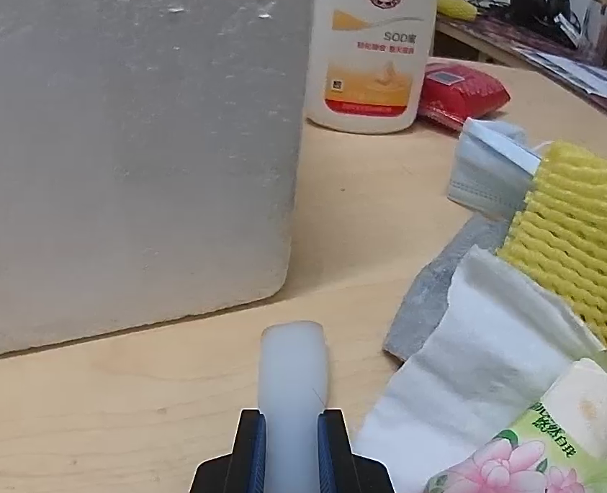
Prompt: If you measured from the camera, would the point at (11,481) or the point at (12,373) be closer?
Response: the point at (11,481)

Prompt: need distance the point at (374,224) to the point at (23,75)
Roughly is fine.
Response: 17 centimetres

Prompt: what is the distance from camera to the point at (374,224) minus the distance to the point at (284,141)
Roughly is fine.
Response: 9 centimetres

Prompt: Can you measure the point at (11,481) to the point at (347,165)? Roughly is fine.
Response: 24 centimetres

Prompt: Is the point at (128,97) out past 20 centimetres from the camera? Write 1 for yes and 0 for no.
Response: 0

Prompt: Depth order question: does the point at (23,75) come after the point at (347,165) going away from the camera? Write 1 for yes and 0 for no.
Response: 0

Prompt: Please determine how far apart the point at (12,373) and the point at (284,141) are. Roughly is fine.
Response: 13 centimetres

